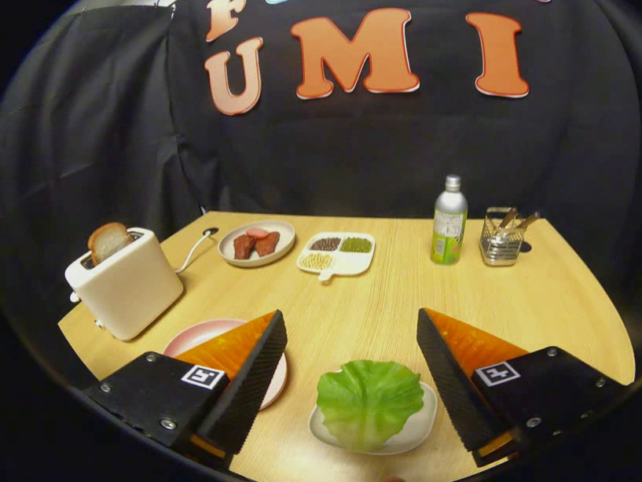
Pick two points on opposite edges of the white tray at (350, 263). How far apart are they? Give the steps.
Actual size ≈ 15.3 cm
Edges: (298, 256), (372, 256)
Apparent size = 372 - 298 = 74 px
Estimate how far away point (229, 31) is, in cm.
67.1
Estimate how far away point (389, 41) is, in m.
0.56
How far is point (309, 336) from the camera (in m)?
0.33
